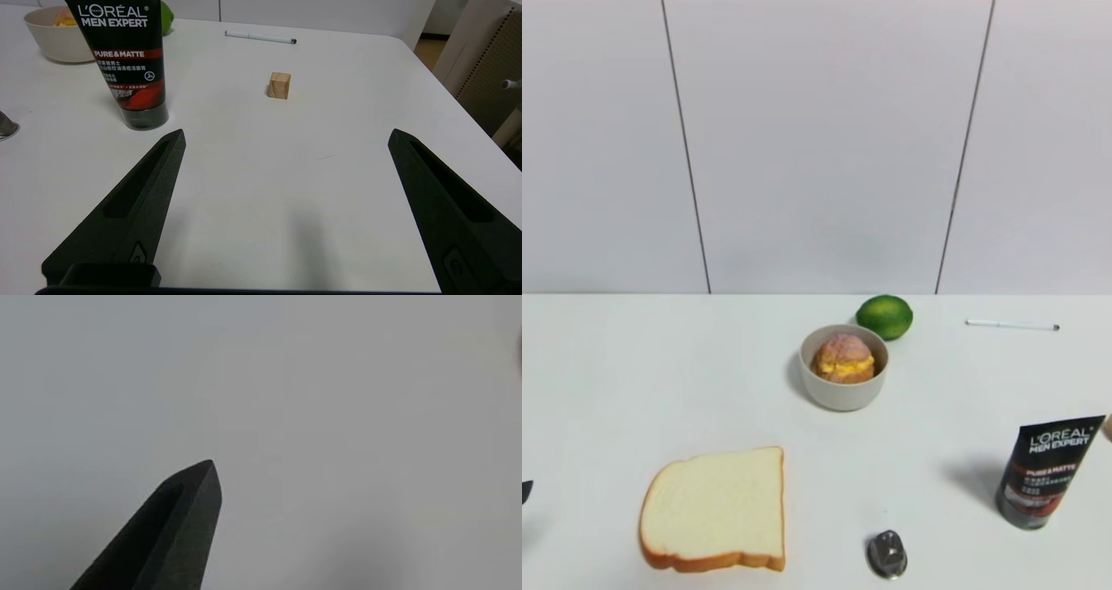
What distance separates the surface at (135, 387) from the camera? Reply in plain English.
Answer:
Roughly 32.2 centimetres.
For the log: distance between the surface at (399, 569) and the surface at (434, 576)? Reply in plain English.
Answer:
Around 1.5 centimetres.
Q: distance between the surface at (498, 569) and the surface at (505, 441)? Reply in plain English.
Answer:
About 5.4 centimetres.
How far does the camera sit from the surface at (399, 569)? Reply in plain English.
Answer:
It's about 25.9 centimetres away.
